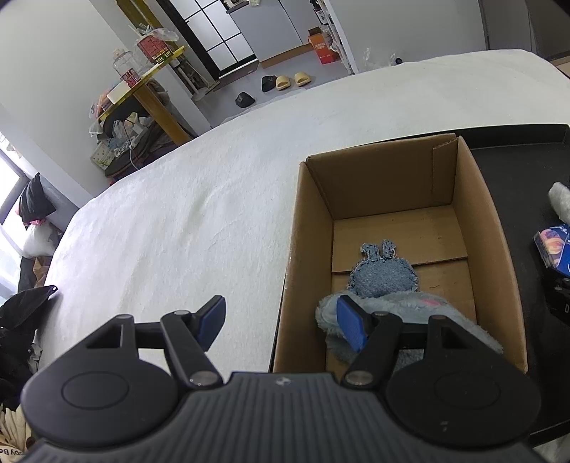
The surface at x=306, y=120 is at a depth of 43.2 cm.
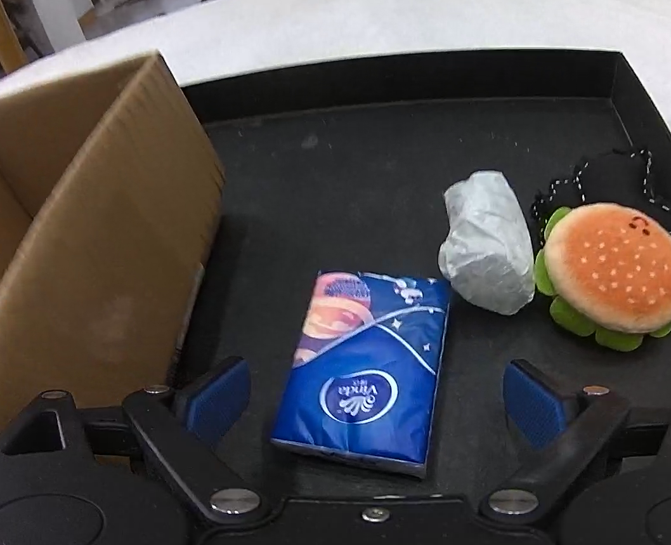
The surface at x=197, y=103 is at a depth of 25.8 cm.
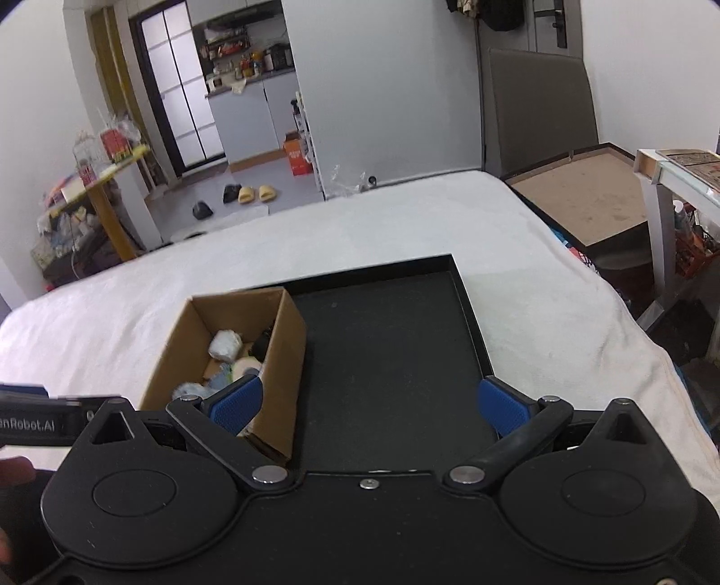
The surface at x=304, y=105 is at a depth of 124.0 cm.
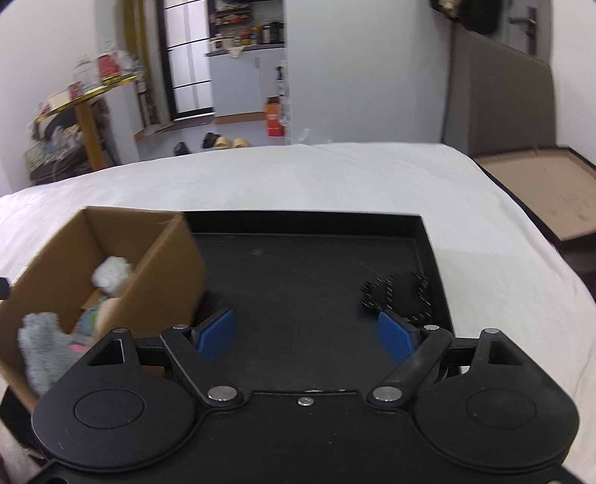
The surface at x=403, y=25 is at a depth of 93.3 cm.
